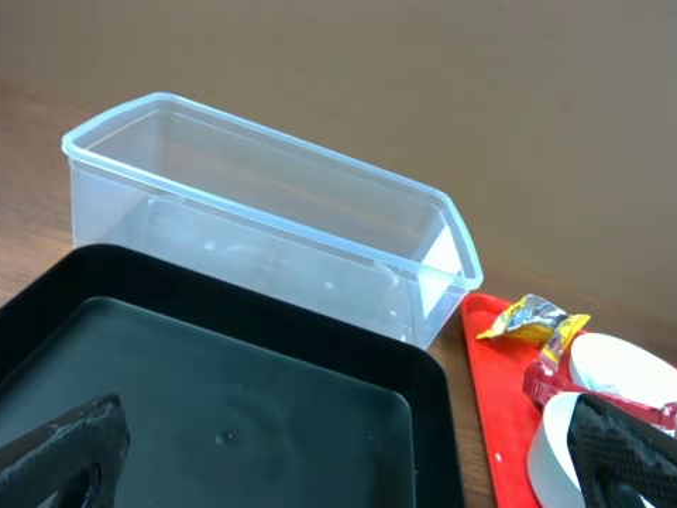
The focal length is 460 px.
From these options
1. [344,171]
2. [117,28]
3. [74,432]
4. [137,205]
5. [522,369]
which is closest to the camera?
[74,432]

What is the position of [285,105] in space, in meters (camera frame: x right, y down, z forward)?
(-0.065, -0.183, 0.566)

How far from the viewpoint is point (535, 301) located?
43.9 centimetres

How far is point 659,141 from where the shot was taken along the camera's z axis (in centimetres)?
54.1

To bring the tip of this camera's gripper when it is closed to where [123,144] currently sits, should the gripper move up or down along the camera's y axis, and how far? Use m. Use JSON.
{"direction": "up", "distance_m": 0.127}

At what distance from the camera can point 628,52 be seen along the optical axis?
1.638 ft

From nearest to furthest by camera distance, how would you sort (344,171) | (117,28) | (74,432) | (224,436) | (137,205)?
(74,432) → (224,436) → (137,205) → (344,171) → (117,28)

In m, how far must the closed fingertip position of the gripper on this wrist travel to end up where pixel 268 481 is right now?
0.193

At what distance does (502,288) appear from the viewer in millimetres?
561

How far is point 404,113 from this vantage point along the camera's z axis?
0.556 meters

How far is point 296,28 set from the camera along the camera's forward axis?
525 mm

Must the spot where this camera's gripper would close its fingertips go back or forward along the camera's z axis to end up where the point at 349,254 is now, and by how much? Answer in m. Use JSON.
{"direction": "forward", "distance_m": 0.226}

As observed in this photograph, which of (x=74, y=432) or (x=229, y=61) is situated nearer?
(x=74, y=432)

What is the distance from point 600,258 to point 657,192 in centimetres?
11.0

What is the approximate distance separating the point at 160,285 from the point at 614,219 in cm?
56.4

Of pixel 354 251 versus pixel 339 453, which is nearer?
pixel 339 453

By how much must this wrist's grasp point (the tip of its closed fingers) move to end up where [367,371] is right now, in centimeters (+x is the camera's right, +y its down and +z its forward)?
(2.0, 5.5, 25.0)

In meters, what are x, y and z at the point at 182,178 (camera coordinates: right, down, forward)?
(-0.164, -0.079, 0.487)

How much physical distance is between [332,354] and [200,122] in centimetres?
27.0

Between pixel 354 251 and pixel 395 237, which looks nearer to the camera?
pixel 354 251

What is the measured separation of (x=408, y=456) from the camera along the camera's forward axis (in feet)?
1.000

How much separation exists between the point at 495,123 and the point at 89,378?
49.5 centimetres

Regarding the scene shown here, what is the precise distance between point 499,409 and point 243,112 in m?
0.445

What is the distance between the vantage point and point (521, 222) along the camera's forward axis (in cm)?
60.8

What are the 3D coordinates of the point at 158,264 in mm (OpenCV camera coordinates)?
(-126, 7, 324)

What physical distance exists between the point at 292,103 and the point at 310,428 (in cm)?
40.2

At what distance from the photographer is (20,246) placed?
0.355 m
